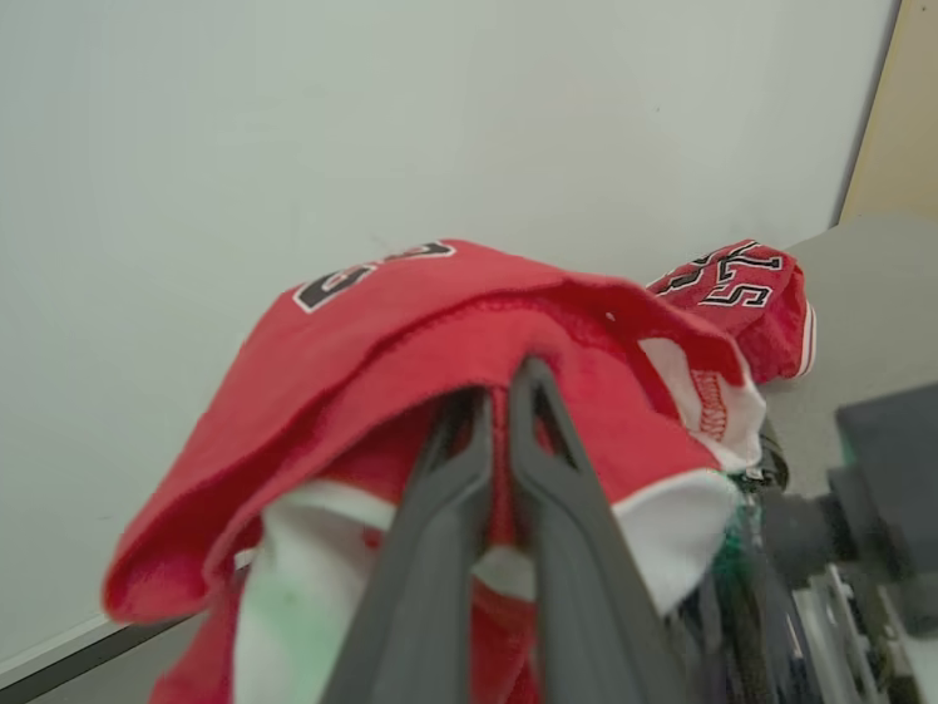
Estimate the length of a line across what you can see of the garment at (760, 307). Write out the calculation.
Physical span ≈ 13.9 cm
Opposite edges: (702, 256), (813, 353)
Span in the image = sqrt((813 - 702)^2 + (353 - 256)^2) = 147 px
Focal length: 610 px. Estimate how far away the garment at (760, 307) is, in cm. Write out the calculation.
Distance from the camera = focal length * physical span / span in the image = 610 * 13.9 / 147 = 57.7 cm
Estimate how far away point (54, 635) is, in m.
0.667
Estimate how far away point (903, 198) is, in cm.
145.4
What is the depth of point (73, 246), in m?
0.545
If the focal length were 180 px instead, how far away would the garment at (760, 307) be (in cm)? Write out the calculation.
Distance from the camera = focal length * physical span / span in the image = 180 * 13.9 / 147 = 17.0 cm
